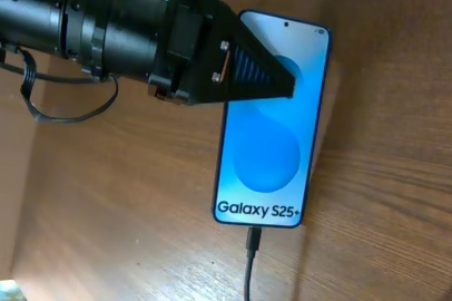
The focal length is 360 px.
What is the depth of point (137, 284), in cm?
46.1
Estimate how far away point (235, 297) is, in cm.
34.5
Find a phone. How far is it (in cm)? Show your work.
Position in the image: (268, 124)
Edge pixels: (224, 114), (317, 129)
Size in the image = √((317 - 224)² + (129 - 114)²) = 94 px
Actual size ≈ 7.0 cm
Distance from the camera = focal length × actual size / size in the image = 360 × 7.0 / 94 = 26.8 cm
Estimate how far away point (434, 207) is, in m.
0.23
